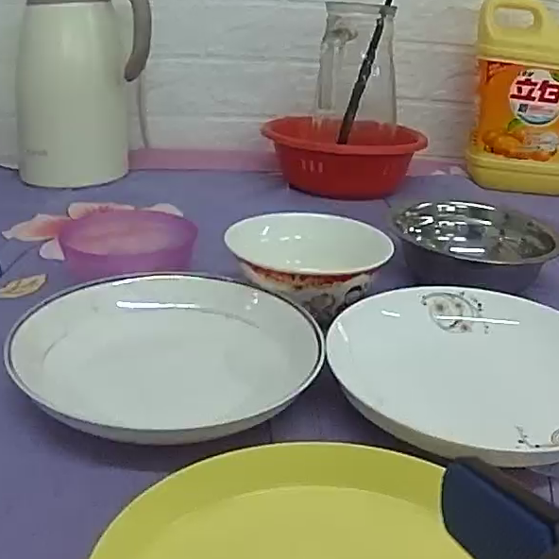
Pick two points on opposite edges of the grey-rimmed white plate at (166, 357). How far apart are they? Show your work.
Physical size ≈ 17.1 cm
Opposite edges: (4, 359), (323, 359)
Size in the image = 323 - 4 = 319 px
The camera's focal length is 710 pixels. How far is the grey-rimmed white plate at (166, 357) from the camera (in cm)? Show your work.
Depth = focal length × physical size / size in the image = 710 × 17.1 / 319 = 38.1 cm
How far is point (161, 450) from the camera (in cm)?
33.8
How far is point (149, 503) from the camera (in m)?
0.281
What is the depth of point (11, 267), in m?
0.548
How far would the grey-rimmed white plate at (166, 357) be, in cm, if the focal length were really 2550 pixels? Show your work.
Depth = focal length × physical size / size in the image = 2550 × 17.1 / 319 = 136.7 cm
